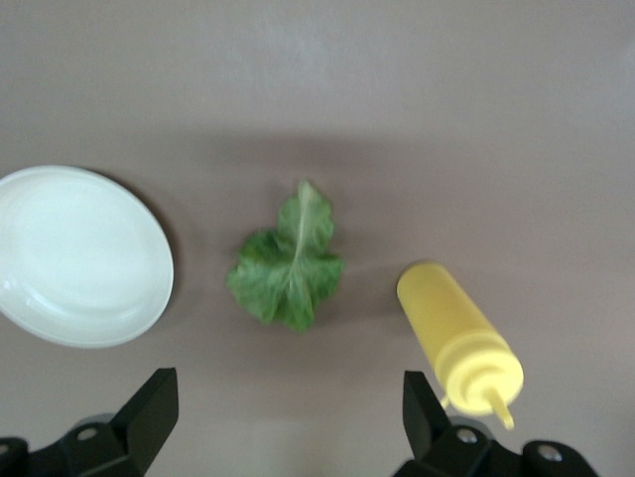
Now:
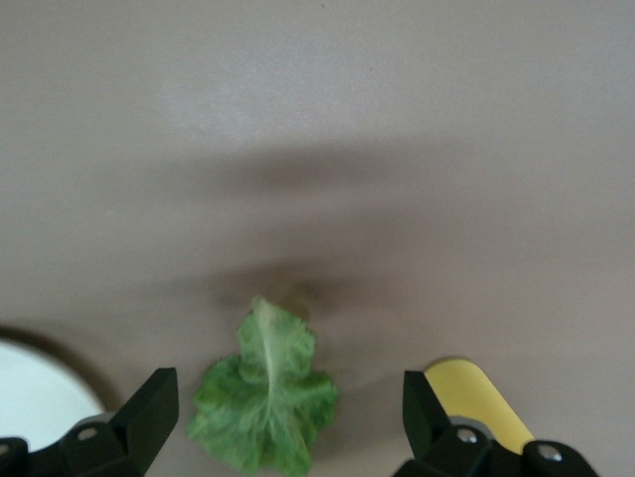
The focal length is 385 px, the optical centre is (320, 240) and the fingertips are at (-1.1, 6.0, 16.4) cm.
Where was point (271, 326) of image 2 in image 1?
[308, 205]
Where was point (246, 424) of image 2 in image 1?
[273, 279]
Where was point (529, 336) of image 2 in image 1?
[489, 256]
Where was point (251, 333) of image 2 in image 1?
[289, 211]
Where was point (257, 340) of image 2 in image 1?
[293, 216]
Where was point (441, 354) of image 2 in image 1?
[423, 256]
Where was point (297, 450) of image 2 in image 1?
[305, 307]
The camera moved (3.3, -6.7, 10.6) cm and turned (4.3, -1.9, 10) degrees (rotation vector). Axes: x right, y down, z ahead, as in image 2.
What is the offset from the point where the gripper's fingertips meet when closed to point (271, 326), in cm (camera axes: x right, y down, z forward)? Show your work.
In image 1: (308, 205)
Lens distortion: small
Without the rotation = (308, 205) rotated by (-4.3, 1.9, -10) degrees = (317, 235)
Shift in y = 235 − 326 = -91 px
Pixels from centre = 235 − 240 = -5 px
Depth = (focal length × move down − pixels from centre × move ahead) / shift = (385 × (-6.7) − (-5) × 10.6) / (-91) = (-2579.5 − (-53)) / (-91) = -2526.5 / (-91) = 27.8 cm
Right of the camera = (x − centre x) × depth / focal length = (271 − 320) × 27.8 / 385 = -3.5 cm
Down from the camera = (y − centre y) × depth / focal length = (326 − 240) × 27.8 / 385 = 6.2 cm
From the fingertips = (right, down, depth) − fingertips = (-3.5, 6.2, 27.8) − (-1.1, 6.0, 16.4) = (-2.4, 0.2, 11.4) cm
Would the fingertips close on that exact spot? no
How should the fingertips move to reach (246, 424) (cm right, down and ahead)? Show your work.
In image 1: (273, 279)
Lens distortion: small
Without the rotation = (273, 279) rotated by (-4.3, 1.9, -10) degrees = (295, 315)
Shift in y = 315 − 424 = -109 px
Pixels from centre = 315 − 240 = 75 px
Depth = (focal length × move down − pixels from centre × move ahead) / shift = (385 × (-6.7) − 75 × 10.6) / (-109) = (-2579.5 − 795) / (-109) = -3374.5 / (-109) = 31.0 cm
Right of the camera ≈ -6.0 cm
Down from the camera ≈ 15.0 cm
From the fingertips = (right, down, depth) − fingertips = (-6.0, 15.0, 31.0) − (-1.1, 6.0, 16.4) = (-4.9, 9.0, 14.6) cm
Would the fingertips close on that exact spot? no
